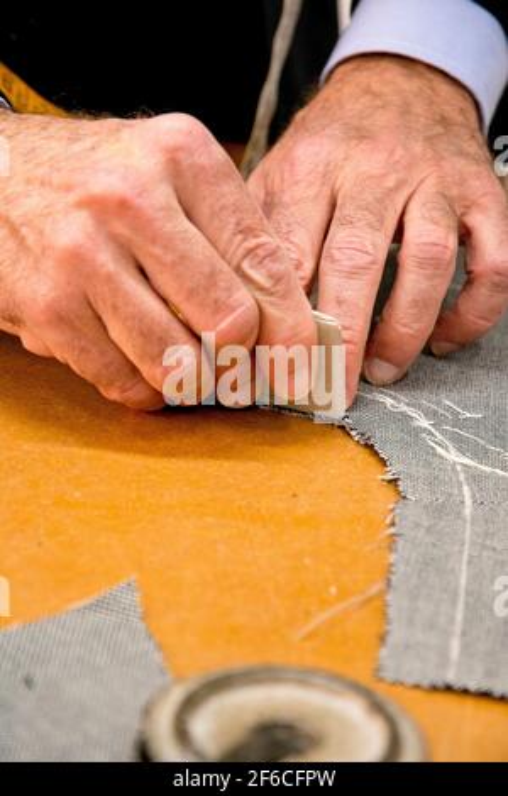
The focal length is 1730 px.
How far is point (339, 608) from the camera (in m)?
0.58
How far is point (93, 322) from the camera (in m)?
0.68
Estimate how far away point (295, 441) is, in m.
0.69
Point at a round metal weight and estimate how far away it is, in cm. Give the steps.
Location: (278, 720)
Edge pixels: (146, 717), (417, 730)
Size in the image = sqrt((417 - 146)**2 + (730 - 717)**2) = 271 px
Real size ~ 8.0 cm
Distance = focal length * real size / size in the image = 1730 * 8.0 / 271 = 51.1 cm
